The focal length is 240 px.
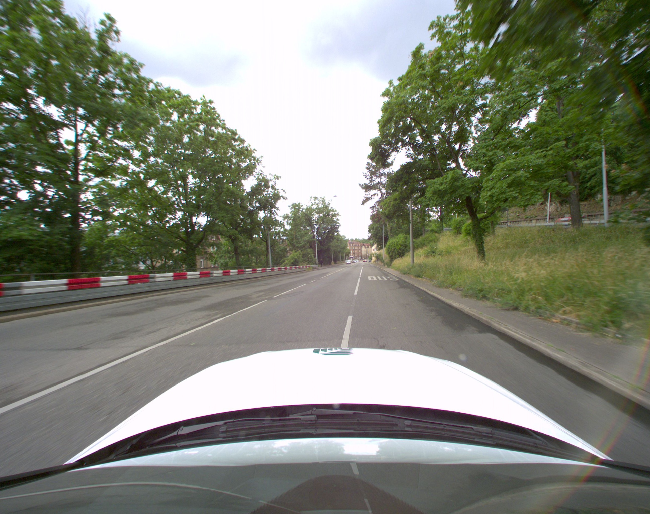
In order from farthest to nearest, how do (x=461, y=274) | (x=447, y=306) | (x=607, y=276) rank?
(x=461, y=274), (x=447, y=306), (x=607, y=276)

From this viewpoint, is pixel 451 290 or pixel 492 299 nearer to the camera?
pixel 492 299

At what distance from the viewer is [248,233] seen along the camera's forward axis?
26862 millimetres

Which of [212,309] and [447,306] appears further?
[447,306]

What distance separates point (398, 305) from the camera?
7972mm

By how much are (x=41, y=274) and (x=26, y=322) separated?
3600mm

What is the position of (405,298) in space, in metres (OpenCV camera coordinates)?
(2.96, 1.66, 9.48)

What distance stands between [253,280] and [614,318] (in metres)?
17.6

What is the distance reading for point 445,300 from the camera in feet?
28.3

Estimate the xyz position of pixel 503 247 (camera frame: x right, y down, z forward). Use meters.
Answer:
(17.77, -0.84, 24.82)

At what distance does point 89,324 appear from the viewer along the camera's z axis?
5465 millimetres

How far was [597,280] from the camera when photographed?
17.1 ft

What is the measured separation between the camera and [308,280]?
17.7 metres

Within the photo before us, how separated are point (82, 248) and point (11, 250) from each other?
3814mm

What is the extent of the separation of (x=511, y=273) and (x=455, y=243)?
88.2ft

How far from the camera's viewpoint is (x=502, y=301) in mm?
6681

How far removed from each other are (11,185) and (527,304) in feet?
60.8

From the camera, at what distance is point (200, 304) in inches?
317

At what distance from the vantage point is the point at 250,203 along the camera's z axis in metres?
24.6

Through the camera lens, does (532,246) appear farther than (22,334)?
Yes

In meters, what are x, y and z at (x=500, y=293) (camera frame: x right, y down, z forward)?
(5.19, 1.12, 7.37)

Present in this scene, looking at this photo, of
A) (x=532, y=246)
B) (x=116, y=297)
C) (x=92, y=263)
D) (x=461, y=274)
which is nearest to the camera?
(x=116, y=297)

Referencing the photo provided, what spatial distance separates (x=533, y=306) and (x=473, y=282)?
2.80 m
